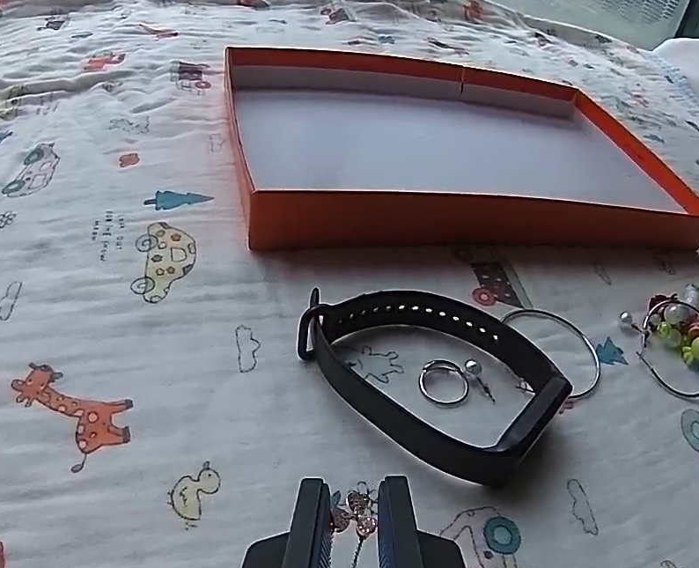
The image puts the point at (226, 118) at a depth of 319 mm.
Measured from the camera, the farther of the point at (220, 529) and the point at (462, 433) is the point at (462, 433).
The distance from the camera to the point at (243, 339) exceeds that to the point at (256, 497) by 46 mm.
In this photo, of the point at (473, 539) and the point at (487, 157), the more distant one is the point at (487, 157).
